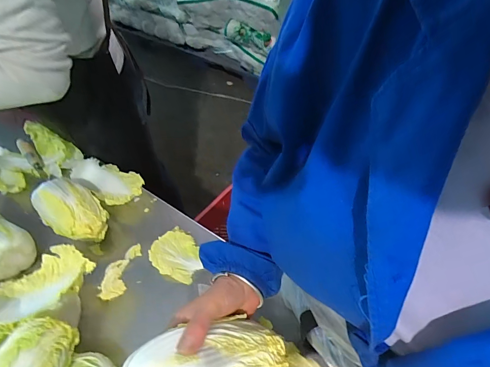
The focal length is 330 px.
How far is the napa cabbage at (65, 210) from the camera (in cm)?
64.3
